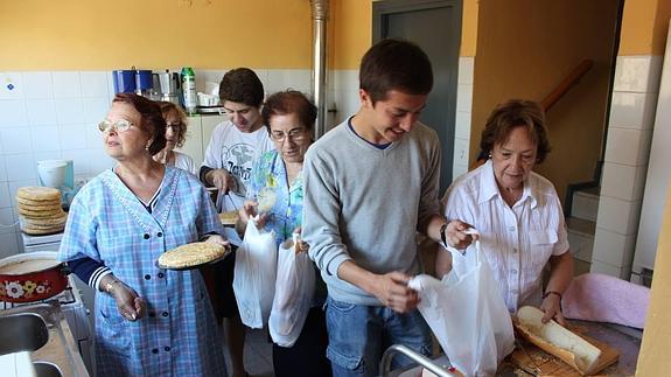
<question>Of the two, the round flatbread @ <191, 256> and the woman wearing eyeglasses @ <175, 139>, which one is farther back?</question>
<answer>The woman wearing eyeglasses.</answer>
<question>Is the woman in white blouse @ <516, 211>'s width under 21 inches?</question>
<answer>Yes.</answer>
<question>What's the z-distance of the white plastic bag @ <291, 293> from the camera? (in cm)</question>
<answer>271.9 centimetres.</answer>
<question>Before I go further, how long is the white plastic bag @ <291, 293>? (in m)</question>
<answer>0.406 metres.</answer>
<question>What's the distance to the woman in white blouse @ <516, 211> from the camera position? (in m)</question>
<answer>2.597 metres.</answer>
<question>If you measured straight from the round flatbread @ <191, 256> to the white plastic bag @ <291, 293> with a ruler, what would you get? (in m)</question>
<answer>0.420 metres.</answer>
